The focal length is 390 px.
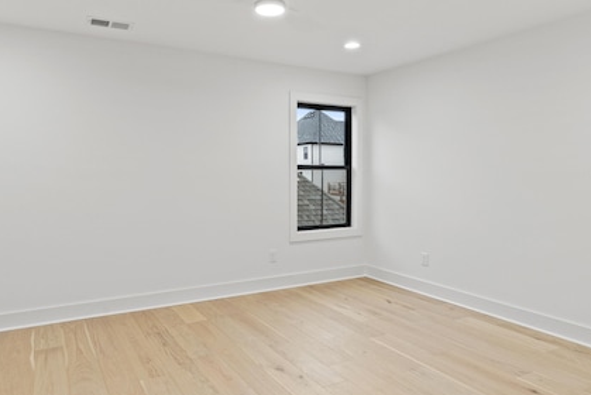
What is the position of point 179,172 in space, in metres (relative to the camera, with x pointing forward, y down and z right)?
(3.61, -0.24, -1.12)

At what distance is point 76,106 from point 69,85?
0.18m

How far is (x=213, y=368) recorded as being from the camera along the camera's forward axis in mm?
2501

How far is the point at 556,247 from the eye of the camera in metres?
3.39

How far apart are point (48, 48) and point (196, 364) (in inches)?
107

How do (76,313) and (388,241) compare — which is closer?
(76,313)

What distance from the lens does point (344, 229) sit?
15.8 ft

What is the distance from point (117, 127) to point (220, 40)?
3.95 ft

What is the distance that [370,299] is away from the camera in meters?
4.06

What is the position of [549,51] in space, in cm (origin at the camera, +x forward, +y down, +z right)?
(334, -116, 195)

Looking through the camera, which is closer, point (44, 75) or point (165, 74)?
point (44, 75)

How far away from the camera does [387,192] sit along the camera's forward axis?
475cm

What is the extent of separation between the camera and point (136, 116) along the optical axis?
11.0 feet

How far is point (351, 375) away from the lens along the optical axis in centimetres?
253

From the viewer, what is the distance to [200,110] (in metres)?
3.70

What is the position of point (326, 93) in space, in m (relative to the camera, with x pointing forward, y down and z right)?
(4.56, -1.20, 0.33)

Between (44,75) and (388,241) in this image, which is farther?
(388,241)

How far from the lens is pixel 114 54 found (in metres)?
3.22

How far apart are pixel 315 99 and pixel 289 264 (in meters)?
1.86

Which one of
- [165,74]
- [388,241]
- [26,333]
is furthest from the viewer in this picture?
[388,241]

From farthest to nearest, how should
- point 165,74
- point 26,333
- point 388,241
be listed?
point 388,241 → point 165,74 → point 26,333

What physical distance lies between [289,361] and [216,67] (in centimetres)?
271

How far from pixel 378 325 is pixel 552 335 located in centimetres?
128
